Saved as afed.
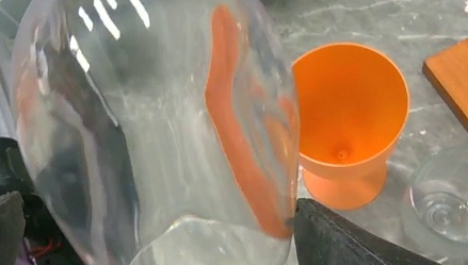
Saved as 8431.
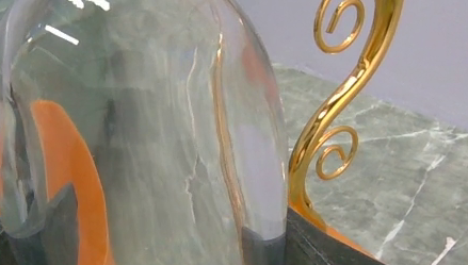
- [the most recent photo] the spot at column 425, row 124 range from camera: 54.7 cm
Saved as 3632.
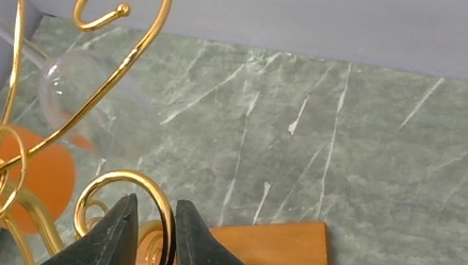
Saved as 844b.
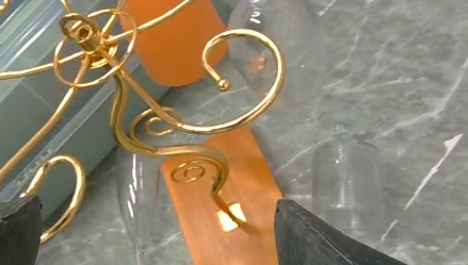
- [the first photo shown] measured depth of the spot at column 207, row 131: 10.4 cm
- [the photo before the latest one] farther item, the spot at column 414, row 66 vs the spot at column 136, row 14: The spot at column 136, row 14
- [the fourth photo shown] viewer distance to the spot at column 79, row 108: 52.8 cm
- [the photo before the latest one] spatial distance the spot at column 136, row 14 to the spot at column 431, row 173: 42.6 cm
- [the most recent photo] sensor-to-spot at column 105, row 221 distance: 58.2 cm
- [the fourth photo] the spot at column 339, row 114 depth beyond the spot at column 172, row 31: 18.5 cm
